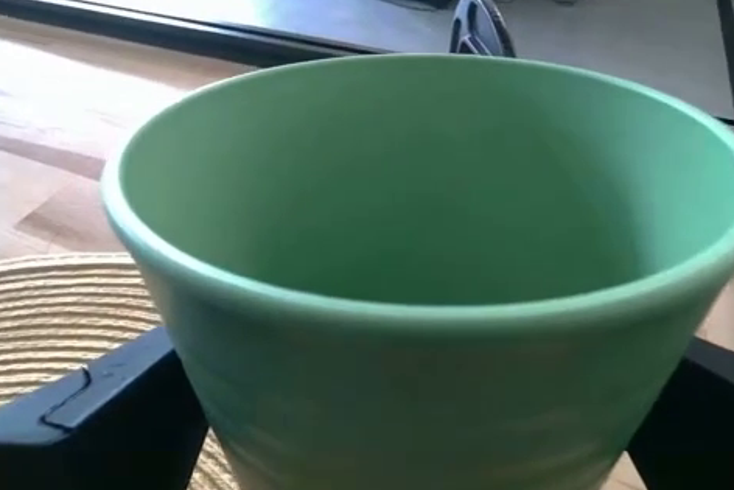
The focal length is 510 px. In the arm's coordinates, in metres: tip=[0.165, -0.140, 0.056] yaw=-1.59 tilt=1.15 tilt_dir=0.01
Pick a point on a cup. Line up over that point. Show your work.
Cup: at (434, 265)
Spot straight below the gripper: (409, 470)
Offset right in the image ≈ 0.006 m
Offset up in the image ≈ 0.019 m
Image right, in the arm's axes = (cos(yaw), sin(yaw)) = (cos(-1.59), sin(-1.59)) = (-0.019, -1.000)
Image up, in the arm's axes = (-sin(yaw), cos(yaw)) = (1.000, -0.019)
Move = offset right × image right + offset up × image up = 0.006 × (-0.019, -1.000) + 0.019 × (1.000, -0.019) = (0.019, -0.006) m
Target = tip + move = (0.165, -0.140) + (0.019, -0.006) = (0.184, -0.146) m
Length of the move = √(0.019² + (-0.006)²) = 0.01992 m
Lined up before the move (within 0.02 m)? 0.01992 < 0.02, so yes
